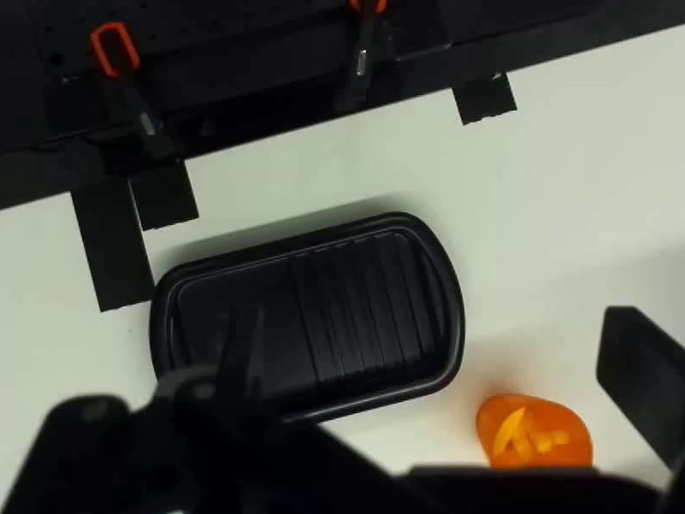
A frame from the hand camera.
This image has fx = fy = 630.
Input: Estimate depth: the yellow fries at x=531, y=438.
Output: ~20.7 inches
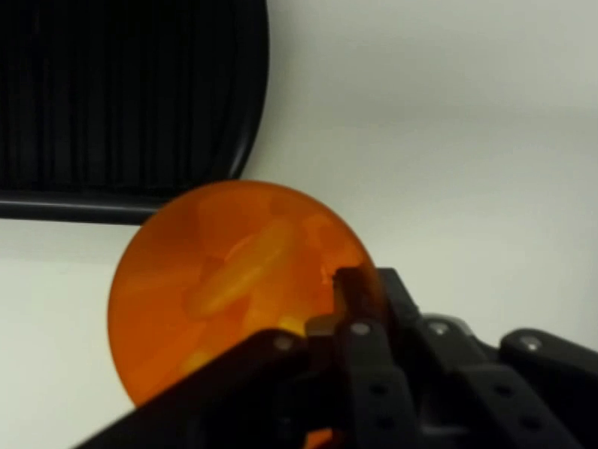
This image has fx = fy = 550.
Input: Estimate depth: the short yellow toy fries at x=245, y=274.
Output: ~7.3 inches
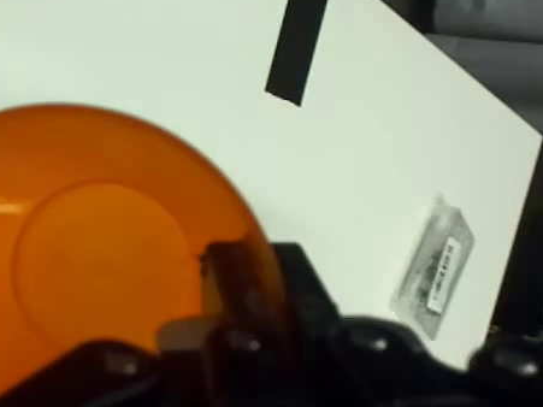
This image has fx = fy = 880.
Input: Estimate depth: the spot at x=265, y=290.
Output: ~5.9 inches
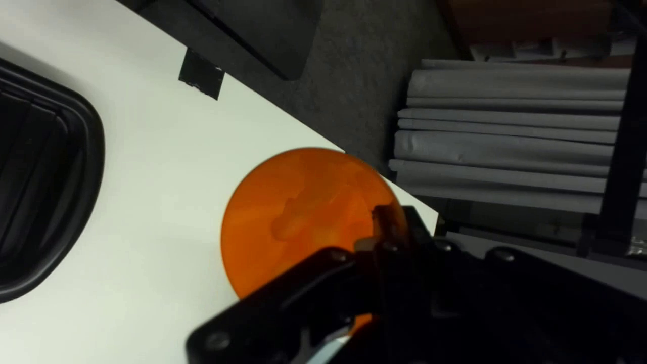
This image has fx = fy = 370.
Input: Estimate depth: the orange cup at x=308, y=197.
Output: ~7.2 inches
